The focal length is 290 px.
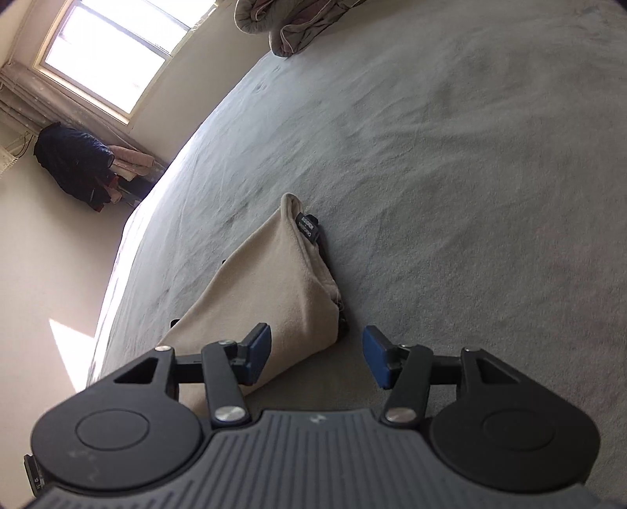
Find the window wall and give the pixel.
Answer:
(109, 58)

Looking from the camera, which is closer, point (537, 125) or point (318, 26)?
point (537, 125)

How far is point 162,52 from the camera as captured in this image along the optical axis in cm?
168.9

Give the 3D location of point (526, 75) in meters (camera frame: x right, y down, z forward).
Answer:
(0.179, -0.157, 0.161)

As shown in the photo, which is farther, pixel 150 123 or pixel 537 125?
pixel 150 123

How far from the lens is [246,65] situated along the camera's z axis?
6.156 ft

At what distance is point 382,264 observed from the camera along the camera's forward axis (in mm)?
202

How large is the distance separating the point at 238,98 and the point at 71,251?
72.73 inches

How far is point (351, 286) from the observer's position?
21.2 centimetres

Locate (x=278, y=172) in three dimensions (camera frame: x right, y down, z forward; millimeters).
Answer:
(-50, -117, 378)

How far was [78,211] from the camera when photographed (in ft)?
6.075

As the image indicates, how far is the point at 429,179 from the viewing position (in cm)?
20.2

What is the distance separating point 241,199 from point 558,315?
0.416 m

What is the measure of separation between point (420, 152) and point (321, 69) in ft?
1.195

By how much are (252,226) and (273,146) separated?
0.510ft

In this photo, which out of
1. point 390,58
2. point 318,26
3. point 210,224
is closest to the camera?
point 390,58

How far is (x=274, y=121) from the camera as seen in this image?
495mm

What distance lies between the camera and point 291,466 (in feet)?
0.138
